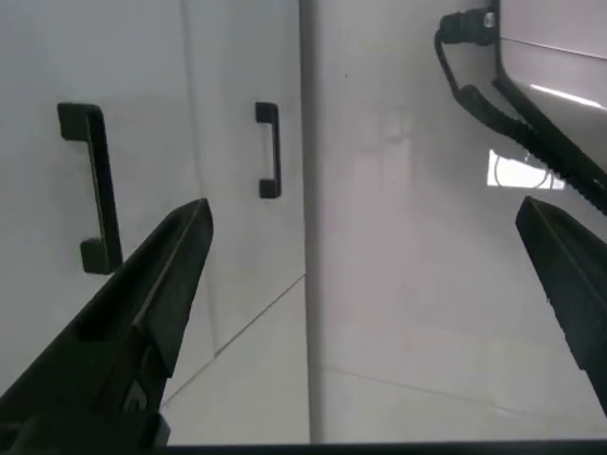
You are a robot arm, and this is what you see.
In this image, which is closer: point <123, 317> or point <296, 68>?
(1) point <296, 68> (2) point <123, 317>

(2)

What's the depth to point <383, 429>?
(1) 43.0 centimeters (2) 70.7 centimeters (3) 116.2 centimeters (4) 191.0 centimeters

(2)

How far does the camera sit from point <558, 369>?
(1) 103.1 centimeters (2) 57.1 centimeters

(2)

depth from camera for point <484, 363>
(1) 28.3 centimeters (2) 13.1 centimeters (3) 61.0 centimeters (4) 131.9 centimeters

(3)

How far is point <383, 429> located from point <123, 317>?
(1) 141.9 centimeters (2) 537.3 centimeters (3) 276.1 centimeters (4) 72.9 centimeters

(4)

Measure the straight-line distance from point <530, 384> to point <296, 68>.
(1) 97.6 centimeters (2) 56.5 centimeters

(2)

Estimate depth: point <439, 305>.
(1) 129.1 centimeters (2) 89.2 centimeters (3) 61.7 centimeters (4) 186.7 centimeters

(3)

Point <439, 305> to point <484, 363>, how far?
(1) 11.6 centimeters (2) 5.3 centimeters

(1)

